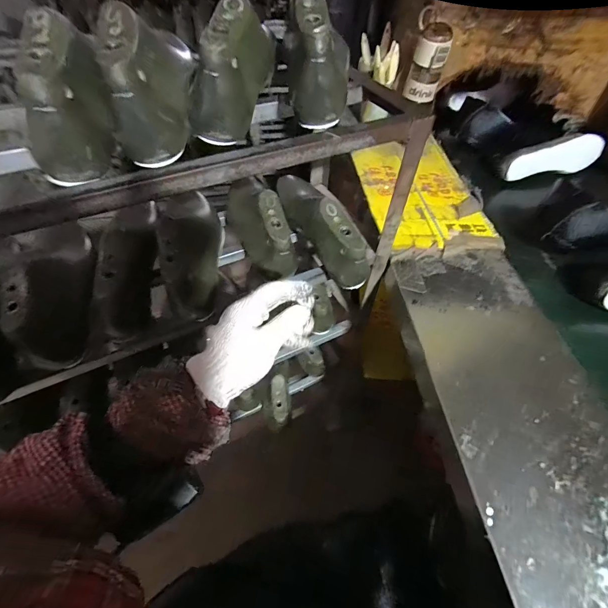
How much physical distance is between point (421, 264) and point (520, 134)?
0.615m

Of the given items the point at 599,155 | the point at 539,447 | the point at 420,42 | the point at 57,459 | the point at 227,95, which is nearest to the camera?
the point at 57,459

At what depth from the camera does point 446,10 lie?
65.9 centimetres

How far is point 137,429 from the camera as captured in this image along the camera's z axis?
0.260 metres

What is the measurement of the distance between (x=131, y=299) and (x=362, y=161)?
577mm

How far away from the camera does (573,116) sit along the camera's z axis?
836 mm

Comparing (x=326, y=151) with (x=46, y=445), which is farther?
(x=326, y=151)

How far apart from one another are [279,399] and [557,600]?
0.523 meters

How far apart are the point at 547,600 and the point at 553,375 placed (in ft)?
0.861

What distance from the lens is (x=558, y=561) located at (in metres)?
0.311

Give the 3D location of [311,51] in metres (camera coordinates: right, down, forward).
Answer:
(0.007, -0.239, 0.306)

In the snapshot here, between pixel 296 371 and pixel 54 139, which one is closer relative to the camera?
pixel 54 139

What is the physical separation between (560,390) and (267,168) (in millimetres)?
474

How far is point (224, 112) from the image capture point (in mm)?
304

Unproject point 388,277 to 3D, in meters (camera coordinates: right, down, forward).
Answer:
(0.152, -0.047, 0.576)

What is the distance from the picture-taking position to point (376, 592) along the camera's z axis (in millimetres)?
442

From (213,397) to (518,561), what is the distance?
13.37 inches

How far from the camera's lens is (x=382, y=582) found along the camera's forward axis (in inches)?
17.71

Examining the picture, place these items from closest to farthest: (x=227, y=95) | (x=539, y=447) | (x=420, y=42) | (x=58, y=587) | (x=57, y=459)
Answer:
1. (x=58, y=587)
2. (x=57, y=459)
3. (x=227, y=95)
4. (x=539, y=447)
5. (x=420, y=42)

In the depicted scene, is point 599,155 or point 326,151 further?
point 599,155

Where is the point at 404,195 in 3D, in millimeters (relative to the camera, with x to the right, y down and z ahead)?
(140, -150, 448)

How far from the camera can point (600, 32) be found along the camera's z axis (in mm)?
707

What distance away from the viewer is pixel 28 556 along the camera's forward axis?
17.4 cm
